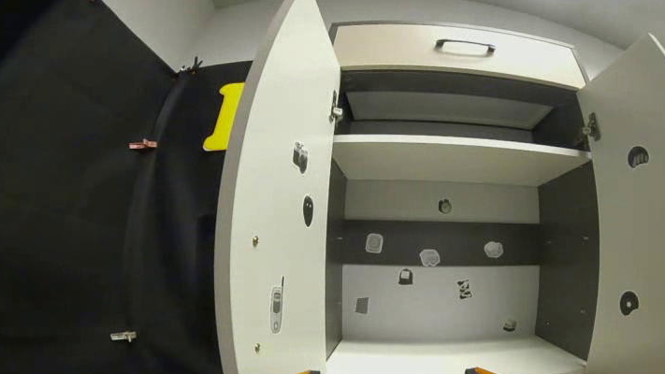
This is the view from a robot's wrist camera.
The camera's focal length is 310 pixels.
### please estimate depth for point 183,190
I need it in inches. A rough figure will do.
38 inches

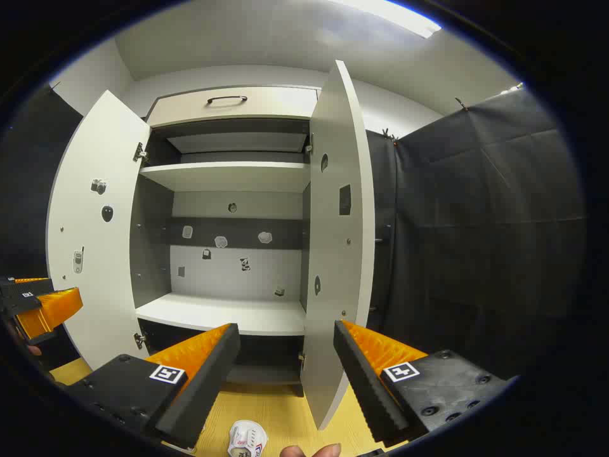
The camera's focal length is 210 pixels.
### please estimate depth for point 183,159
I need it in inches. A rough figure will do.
26 inches

